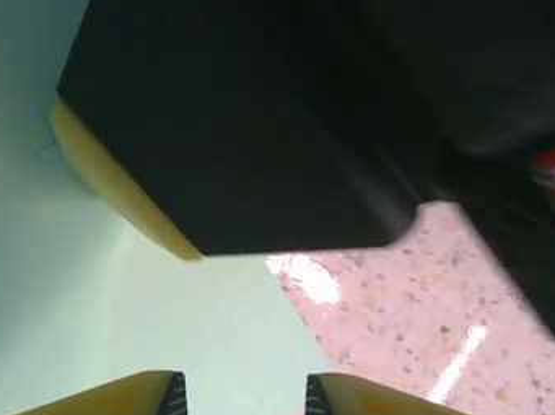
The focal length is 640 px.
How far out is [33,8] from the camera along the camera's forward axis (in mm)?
126

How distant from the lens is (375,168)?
88mm

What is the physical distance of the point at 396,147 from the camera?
0.288ft

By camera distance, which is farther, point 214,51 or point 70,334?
point 70,334

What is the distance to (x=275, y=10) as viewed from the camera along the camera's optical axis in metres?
0.079

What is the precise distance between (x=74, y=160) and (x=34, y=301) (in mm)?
41

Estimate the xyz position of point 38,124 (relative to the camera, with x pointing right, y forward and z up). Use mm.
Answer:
(-50, 128, 17)

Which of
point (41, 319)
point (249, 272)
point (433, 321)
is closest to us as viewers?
point (41, 319)

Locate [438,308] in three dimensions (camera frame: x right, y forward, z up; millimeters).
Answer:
(48, 194, -30)

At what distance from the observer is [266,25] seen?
0.257ft

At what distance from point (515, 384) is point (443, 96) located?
0.185 meters

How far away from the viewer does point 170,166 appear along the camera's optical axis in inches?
3.74

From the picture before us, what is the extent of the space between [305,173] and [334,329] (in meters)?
0.093

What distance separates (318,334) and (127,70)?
10.3 cm

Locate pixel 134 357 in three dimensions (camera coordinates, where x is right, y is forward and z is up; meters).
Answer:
(-0.032, 0.143, -0.033)

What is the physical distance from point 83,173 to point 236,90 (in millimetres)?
38

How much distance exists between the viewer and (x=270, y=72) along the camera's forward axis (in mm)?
80

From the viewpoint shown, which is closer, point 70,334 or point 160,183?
point 160,183

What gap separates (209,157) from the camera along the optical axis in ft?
0.300

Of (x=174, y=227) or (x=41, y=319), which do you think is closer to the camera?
(x=174, y=227)

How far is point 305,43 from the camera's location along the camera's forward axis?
0.266 ft

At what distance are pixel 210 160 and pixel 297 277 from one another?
0.079 m

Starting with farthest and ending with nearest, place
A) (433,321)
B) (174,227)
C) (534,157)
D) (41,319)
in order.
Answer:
(433,321), (41,319), (174,227), (534,157)
